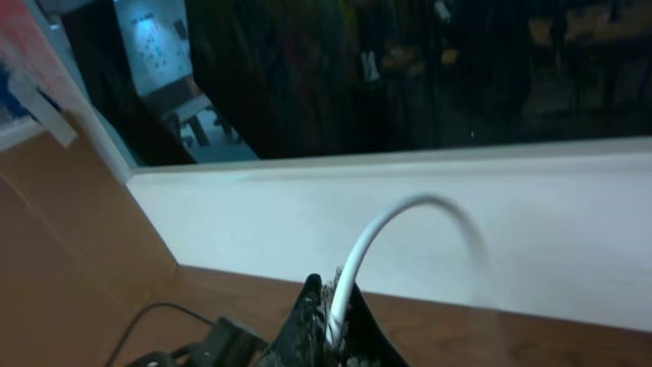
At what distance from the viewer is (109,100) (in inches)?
37.32

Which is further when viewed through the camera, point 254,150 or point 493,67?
point 254,150

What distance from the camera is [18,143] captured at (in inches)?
33.66

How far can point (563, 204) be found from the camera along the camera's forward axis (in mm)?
547

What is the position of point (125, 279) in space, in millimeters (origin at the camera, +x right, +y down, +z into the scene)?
(-627, 311, 1044)

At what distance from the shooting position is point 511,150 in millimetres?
556

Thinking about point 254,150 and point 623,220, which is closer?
point 623,220

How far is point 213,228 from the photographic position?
3.227 ft

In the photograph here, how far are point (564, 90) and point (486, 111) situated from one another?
0.376 feet

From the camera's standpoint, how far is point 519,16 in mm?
484

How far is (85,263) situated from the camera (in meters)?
0.952

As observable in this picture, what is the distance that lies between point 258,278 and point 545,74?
88.4cm

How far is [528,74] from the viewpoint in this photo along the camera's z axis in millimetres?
521

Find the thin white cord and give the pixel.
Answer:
[354,256]

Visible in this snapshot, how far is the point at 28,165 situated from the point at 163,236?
0.420m

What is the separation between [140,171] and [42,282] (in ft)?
1.244

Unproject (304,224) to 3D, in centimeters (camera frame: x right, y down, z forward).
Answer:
(-4.6, 10.5, 81.7)

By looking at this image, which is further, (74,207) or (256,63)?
(74,207)
